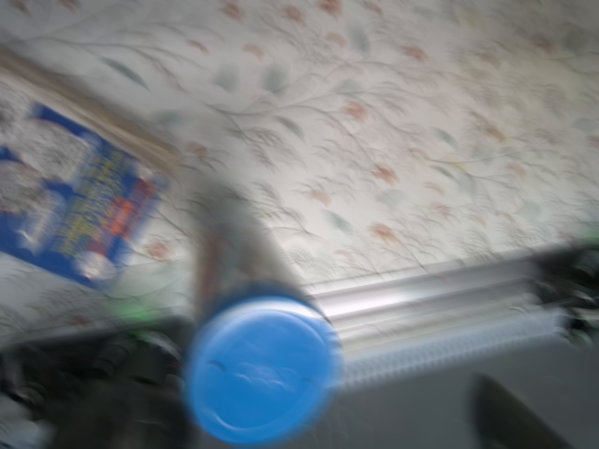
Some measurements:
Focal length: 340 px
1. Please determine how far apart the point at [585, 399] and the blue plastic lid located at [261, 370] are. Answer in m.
0.692
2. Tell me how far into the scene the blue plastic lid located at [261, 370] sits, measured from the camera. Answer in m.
0.143
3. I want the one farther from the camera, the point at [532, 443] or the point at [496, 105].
point at [496, 105]
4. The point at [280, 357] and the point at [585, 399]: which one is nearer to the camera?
point at [280, 357]
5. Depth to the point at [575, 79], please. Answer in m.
0.417
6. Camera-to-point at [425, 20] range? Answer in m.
0.342
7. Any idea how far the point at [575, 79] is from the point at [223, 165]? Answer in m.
0.451
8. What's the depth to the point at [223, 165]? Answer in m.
0.320
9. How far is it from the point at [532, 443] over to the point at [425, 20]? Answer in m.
0.373
